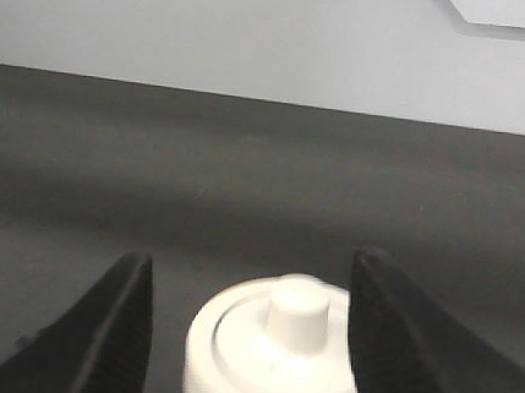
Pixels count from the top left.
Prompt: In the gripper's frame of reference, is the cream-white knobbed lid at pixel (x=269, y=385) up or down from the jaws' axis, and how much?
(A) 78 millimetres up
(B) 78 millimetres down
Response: (B)

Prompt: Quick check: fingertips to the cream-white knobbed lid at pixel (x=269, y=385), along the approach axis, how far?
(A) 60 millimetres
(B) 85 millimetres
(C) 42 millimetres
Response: (A)

